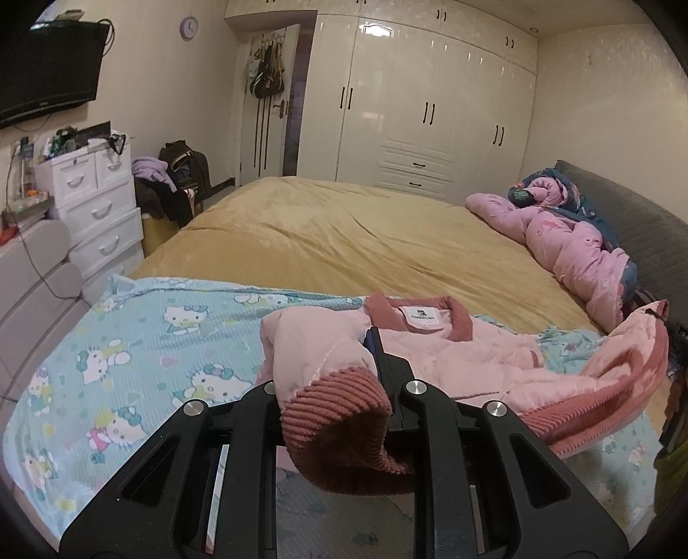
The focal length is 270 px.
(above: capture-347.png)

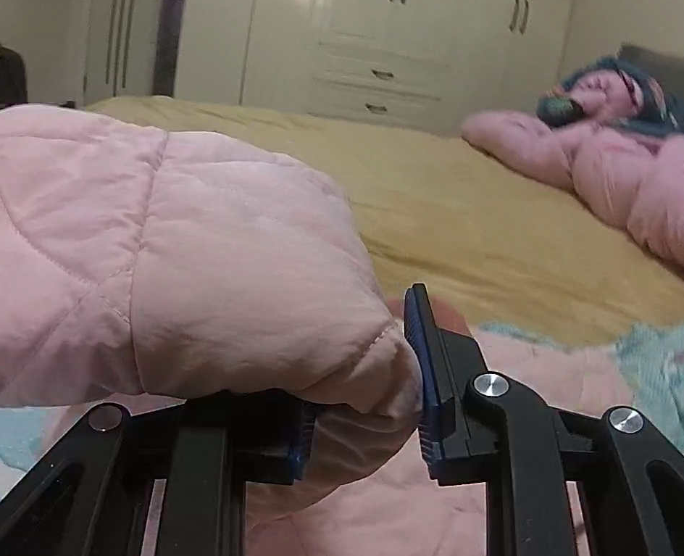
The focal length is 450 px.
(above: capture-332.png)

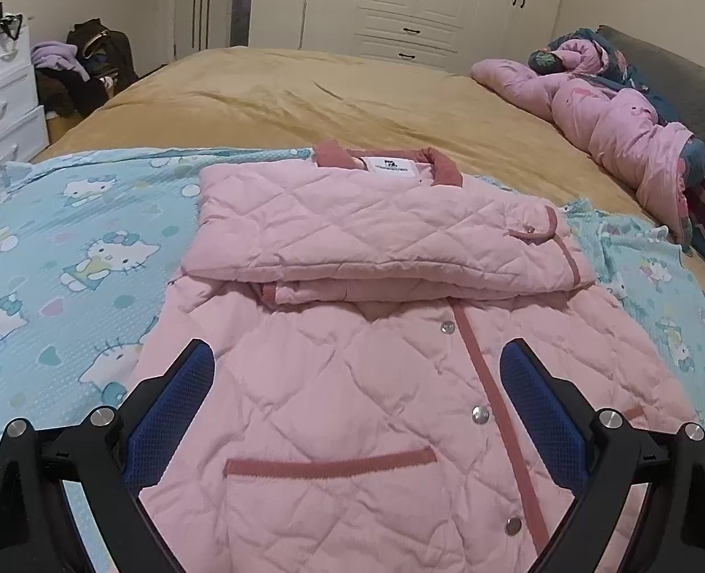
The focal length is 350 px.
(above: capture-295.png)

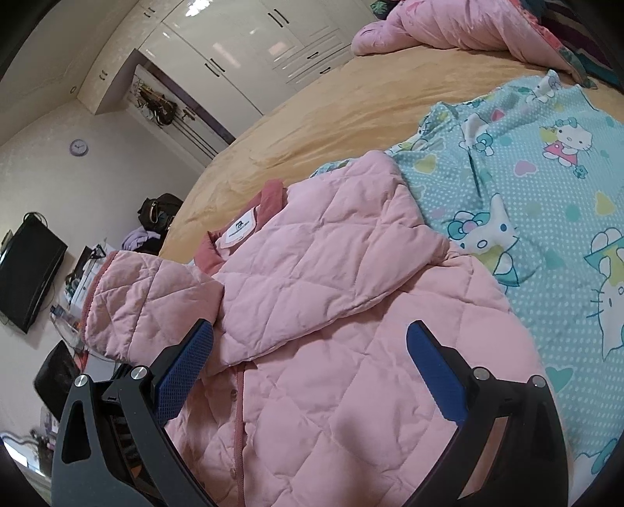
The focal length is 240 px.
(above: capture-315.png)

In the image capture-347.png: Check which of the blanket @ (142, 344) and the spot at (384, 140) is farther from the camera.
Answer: spot at (384, 140)
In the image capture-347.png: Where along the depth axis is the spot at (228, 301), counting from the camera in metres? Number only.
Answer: 0.51
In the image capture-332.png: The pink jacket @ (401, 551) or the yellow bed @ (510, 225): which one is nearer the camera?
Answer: pink jacket
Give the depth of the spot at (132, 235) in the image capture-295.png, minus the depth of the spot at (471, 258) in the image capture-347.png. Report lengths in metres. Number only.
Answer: -0.55
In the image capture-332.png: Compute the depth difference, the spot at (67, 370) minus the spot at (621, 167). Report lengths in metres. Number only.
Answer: -0.89
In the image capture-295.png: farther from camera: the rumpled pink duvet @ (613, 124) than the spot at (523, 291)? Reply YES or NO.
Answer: YES
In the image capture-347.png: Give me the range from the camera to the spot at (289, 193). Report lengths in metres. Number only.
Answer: 1.26
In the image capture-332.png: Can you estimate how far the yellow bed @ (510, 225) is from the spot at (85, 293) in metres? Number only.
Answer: 0.96
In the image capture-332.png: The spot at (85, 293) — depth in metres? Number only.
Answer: 0.08
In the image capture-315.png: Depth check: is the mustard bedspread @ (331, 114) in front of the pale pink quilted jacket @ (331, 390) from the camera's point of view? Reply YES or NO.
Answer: NO
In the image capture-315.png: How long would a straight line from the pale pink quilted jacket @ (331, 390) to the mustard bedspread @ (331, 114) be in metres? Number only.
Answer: 0.69
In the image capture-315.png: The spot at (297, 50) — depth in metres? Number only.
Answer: 1.64
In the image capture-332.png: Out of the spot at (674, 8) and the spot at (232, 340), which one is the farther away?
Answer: spot at (674, 8)
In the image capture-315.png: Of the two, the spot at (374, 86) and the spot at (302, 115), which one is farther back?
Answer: spot at (302, 115)
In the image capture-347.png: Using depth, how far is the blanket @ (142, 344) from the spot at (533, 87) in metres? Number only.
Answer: 3.46
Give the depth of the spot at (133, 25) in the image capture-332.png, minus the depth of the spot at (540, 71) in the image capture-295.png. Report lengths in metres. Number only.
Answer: 1.07
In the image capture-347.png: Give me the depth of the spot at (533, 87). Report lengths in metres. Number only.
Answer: 1.72
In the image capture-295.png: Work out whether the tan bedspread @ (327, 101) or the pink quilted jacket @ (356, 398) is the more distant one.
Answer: tan bedspread
